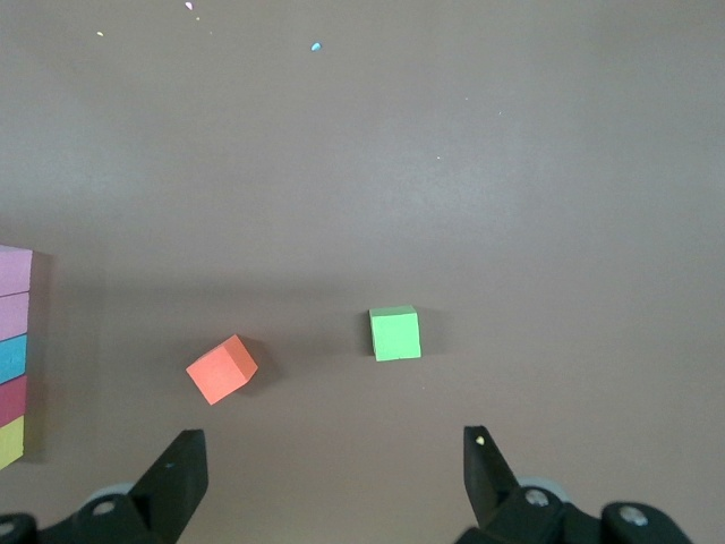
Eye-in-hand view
Prompt: How far away does point [660, 339] sit from the point where this was shot? Report lengths in cm. Leave out the unit.
Response: 62.5

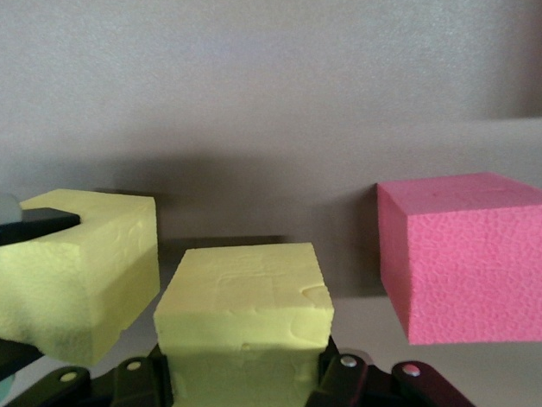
Prompt: How far away does point [369, 201] sit from the point where this was shot? Report lengths in cm. Leave out the unit.
Response: 18.6

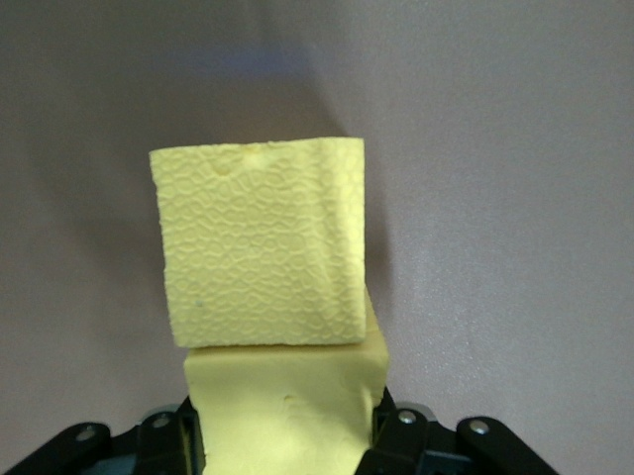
Prompt: How far away does point [329, 222] sit from the point where this was shot? Report lengths in cm. Leave out the unit.
Response: 11.0

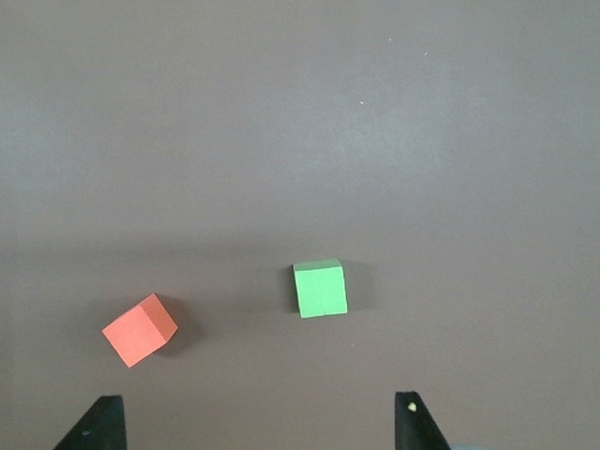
Prompt: How far away does point [285, 201] sit from the point where this was shot? Report lengths in cm. Leave out the unit.
Response: 61.1

